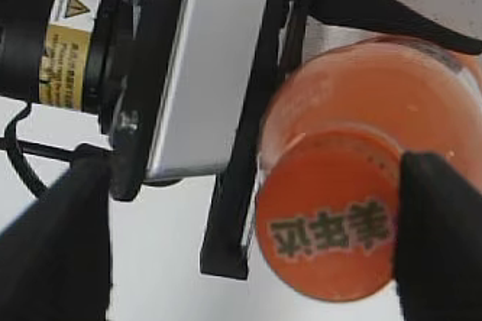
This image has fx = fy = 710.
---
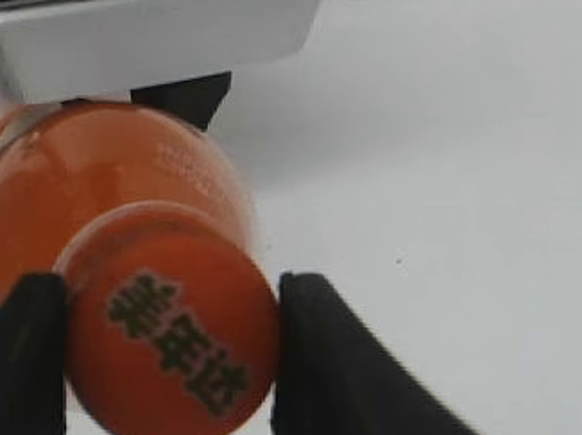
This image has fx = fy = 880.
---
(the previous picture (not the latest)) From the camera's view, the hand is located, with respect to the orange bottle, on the left.
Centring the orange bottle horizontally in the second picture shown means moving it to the right.
